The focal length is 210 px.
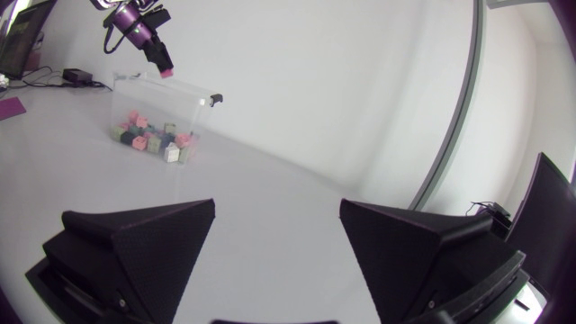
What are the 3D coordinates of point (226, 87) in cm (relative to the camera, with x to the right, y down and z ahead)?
(-21.2, -25.3, 76.5)

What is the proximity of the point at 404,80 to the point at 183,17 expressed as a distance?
988 mm

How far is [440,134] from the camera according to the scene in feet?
2.49

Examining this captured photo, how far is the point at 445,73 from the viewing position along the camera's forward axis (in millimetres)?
674

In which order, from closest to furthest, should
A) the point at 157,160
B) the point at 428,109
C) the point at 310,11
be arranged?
the point at 157,160 → the point at 310,11 → the point at 428,109

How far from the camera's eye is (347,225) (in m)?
0.09

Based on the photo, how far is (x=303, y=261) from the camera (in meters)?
0.33

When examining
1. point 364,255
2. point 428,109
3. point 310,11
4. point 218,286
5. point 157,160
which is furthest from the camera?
point 428,109

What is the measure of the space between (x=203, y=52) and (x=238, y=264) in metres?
0.77

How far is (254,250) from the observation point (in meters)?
0.31

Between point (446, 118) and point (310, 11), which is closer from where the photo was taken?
point (310, 11)

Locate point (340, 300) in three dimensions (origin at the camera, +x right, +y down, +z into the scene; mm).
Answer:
(98, 240, 256)

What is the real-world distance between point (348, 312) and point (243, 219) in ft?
0.85

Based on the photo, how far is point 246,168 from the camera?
60.2 cm

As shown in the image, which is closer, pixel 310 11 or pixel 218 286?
pixel 218 286

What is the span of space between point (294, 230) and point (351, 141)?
20.19 inches

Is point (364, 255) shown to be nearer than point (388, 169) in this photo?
Yes

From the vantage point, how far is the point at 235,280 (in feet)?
0.79

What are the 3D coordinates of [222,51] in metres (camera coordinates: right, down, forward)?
(-0.227, -0.397, 0.724)

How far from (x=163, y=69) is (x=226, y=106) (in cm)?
41.3

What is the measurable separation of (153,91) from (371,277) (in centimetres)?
45.9

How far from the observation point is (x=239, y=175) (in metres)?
0.54

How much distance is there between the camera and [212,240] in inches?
11.58
